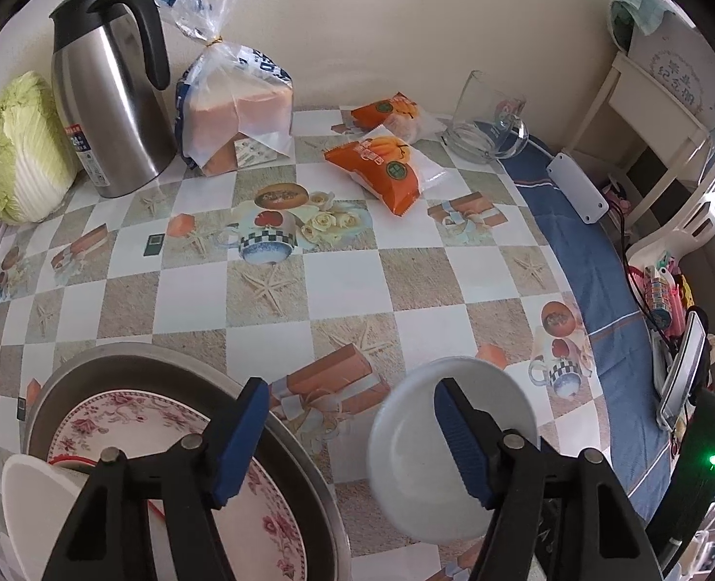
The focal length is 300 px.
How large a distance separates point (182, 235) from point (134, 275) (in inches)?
2.39

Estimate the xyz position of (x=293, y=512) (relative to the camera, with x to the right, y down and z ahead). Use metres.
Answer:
(-0.032, 0.112, 0.117)

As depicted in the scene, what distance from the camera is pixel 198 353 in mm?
201

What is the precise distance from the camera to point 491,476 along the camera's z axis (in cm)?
6.2

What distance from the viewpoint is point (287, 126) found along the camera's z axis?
27.3 centimetres

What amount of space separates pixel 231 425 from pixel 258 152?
0.287m

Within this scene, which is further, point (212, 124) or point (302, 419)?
point (212, 124)

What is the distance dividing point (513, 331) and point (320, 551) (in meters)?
0.234

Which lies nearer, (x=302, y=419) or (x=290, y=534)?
(x=290, y=534)

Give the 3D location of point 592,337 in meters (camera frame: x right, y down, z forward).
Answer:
(0.267, 0.049, 0.257)

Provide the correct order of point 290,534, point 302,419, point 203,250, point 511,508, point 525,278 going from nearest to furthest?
point 511,508, point 290,534, point 302,419, point 203,250, point 525,278

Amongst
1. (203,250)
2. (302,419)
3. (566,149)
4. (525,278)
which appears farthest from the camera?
(566,149)

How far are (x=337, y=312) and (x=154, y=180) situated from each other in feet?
0.912

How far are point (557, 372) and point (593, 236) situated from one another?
0.256 meters

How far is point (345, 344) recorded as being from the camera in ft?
0.728

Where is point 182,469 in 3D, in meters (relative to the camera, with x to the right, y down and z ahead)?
(-0.046, 0.047, 0.058)

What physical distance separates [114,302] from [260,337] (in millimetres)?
151

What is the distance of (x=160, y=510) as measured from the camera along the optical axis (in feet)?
0.416

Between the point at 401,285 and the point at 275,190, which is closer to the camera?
the point at 401,285

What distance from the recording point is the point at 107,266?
0.720 feet

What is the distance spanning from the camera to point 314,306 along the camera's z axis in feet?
0.765

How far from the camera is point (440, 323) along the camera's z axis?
240 millimetres

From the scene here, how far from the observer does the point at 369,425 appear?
0.645 feet
